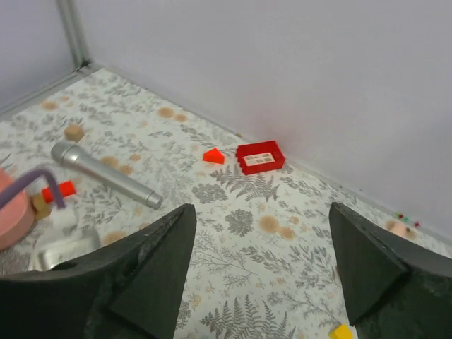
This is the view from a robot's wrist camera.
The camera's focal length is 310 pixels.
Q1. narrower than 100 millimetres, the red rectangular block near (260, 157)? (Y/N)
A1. Y.

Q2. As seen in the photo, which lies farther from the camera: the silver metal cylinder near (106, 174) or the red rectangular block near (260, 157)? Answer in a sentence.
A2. Depth comparison of the silver metal cylinder near (106, 174) and the red rectangular block near (260, 157): the farther is the red rectangular block.

